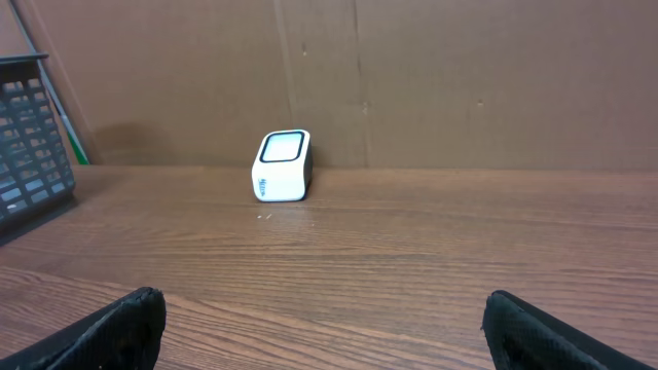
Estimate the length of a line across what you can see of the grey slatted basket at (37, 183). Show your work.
Physical size ≈ 27.1 cm
Opposite edges: (37, 53), (37, 211)
Apparent size = 211 - 53 = 158 px
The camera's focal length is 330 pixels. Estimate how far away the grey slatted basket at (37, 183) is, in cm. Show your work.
Depth = focal length × physical size / apparent size = 330 × 27.1 / 158 = 56.6 cm
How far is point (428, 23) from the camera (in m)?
0.511
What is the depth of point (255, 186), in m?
0.560
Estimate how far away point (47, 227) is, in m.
0.589
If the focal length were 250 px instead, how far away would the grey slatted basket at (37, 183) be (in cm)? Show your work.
Depth = focal length × physical size / apparent size = 250 × 27.1 / 158 = 42.9 cm
